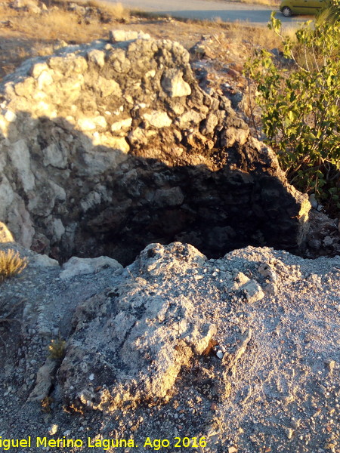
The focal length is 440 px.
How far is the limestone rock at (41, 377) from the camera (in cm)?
231.2
